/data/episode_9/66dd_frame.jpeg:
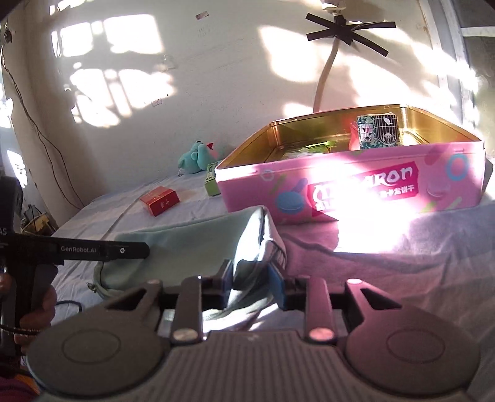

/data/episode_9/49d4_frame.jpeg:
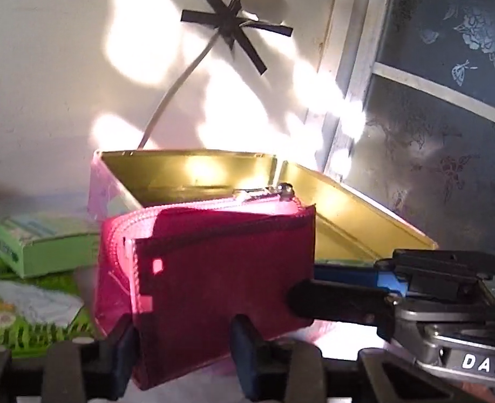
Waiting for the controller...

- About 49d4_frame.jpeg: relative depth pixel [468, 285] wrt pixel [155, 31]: -30.3 cm
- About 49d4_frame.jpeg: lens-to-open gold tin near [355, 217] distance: 53.4 cm
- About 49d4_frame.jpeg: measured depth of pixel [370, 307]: 17.8 cm
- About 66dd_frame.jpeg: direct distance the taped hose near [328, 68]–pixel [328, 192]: 40.4 cm
